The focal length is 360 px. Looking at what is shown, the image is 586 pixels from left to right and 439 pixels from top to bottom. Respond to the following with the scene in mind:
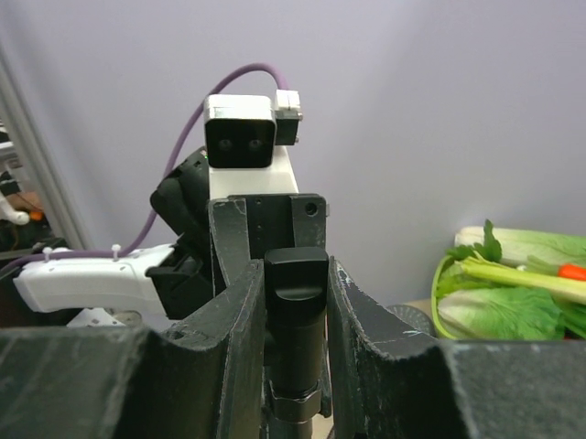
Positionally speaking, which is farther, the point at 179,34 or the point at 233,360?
the point at 179,34

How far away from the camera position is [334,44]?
1.862 feet

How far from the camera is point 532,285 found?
0.568 m

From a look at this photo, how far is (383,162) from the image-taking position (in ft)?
2.191

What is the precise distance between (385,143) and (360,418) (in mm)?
630

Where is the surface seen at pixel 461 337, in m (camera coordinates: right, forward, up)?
(0.259, 0.573, -0.181)

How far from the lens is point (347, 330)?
0.081 meters

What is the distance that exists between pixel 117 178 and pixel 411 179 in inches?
21.03

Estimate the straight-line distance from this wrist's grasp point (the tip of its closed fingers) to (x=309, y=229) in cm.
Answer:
7.0

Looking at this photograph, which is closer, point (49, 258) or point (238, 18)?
point (49, 258)

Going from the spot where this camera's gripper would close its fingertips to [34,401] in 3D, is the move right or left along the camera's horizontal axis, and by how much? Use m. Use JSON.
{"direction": "left", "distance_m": 0.021}

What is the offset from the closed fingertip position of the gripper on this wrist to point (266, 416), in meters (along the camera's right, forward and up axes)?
(-0.013, 0.010, -0.068)

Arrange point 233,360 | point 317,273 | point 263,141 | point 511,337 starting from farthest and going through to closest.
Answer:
point 511,337
point 263,141
point 317,273
point 233,360

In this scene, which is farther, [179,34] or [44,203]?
[44,203]

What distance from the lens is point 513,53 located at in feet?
1.989

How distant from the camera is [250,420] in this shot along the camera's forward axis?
88mm

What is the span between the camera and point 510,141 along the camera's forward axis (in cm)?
67.9

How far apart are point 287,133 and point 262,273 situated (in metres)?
0.130

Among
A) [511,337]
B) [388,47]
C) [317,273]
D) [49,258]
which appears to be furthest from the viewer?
[388,47]

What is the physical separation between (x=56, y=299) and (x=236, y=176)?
29.3cm

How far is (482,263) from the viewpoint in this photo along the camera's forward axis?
0.624 m

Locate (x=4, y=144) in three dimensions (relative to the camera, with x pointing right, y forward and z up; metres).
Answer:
(-0.695, 0.835, 0.190)

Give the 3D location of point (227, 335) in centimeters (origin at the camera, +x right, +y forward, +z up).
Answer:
(-1.5, 7.5, -2.3)

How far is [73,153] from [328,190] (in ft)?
1.442

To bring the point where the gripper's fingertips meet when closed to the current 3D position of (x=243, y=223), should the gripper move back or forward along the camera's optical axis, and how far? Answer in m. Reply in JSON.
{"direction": "forward", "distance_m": 0.061}

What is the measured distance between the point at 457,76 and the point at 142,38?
511 millimetres

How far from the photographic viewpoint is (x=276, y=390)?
6.00 inches
